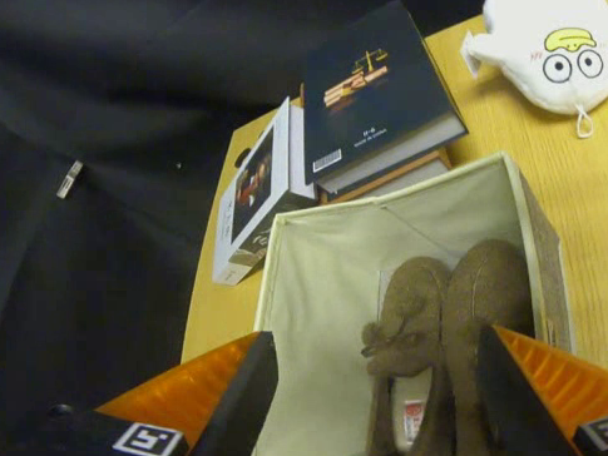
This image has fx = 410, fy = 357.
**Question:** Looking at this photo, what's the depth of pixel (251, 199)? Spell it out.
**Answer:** fifty-two centimetres

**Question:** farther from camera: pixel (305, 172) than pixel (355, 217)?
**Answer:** yep

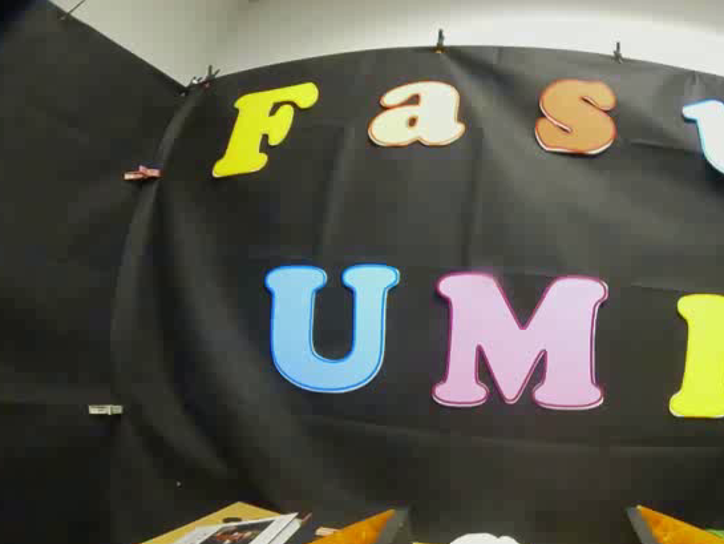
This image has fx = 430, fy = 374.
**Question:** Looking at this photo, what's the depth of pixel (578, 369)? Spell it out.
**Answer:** seventy-seven centimetres

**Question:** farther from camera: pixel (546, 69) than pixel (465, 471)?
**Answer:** yep

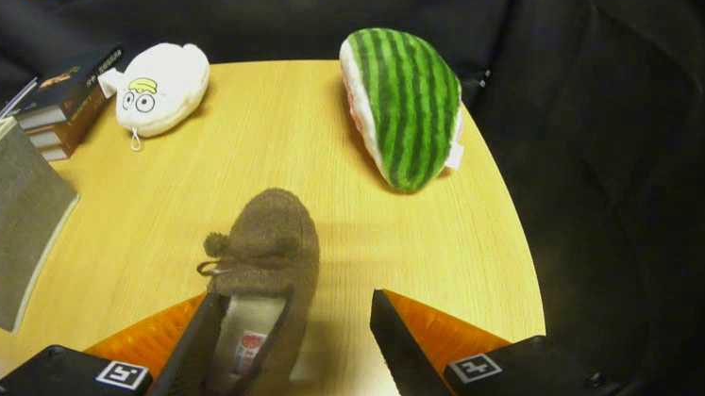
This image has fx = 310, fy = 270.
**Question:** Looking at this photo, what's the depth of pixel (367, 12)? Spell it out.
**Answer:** sixty-one centimetres

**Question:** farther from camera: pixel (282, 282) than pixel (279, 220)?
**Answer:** nope

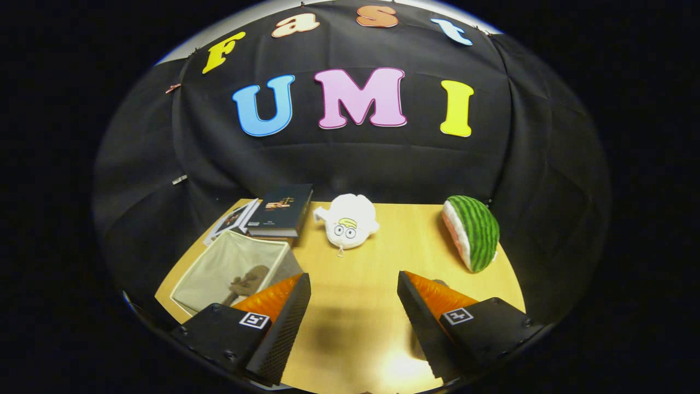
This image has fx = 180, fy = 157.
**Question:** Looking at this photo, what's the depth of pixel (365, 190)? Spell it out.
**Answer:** eighty-two centimetres

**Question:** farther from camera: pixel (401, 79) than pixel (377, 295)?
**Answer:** yep

